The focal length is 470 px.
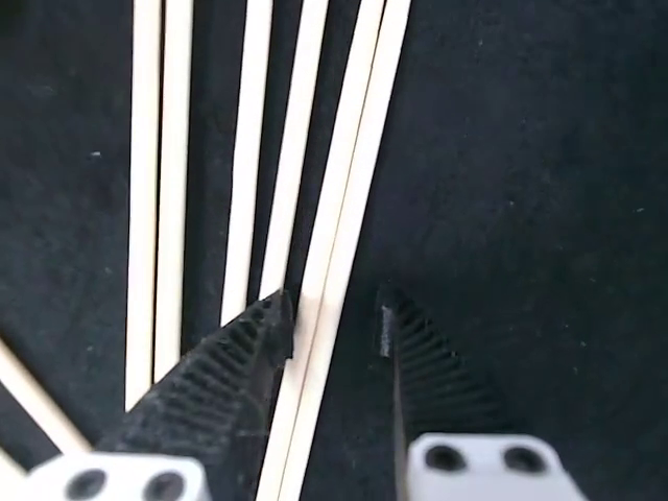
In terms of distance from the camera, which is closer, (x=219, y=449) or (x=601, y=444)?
(x=219, y=449)

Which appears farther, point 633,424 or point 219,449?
point 633,424

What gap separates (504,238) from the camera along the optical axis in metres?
0.128

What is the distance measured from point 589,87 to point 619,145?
0.017 metres

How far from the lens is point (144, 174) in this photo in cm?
12.3

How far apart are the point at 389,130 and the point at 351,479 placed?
0.326 ft

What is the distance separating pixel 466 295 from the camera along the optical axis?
130 millimetres

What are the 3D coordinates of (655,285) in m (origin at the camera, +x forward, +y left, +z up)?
(0.130, -0.089, -0.011)

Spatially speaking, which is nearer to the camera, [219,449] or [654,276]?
[219,449]

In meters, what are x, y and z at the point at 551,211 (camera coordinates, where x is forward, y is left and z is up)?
(0.127, -0.060, 0.009)

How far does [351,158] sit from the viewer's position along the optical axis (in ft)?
0.408

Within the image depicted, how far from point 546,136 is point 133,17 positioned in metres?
0.110

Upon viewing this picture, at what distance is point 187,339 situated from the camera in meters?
0.132

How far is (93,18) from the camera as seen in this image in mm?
119

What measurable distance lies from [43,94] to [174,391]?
0.085 m

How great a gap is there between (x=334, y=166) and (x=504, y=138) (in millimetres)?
45

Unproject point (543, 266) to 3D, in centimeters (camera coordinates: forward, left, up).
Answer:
(12.9, -5.8, -0.6)

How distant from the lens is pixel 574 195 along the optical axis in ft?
0.414

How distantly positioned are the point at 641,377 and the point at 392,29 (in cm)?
11.7

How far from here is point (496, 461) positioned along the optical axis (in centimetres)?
7.7

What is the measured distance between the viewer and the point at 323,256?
12.7 centimetres
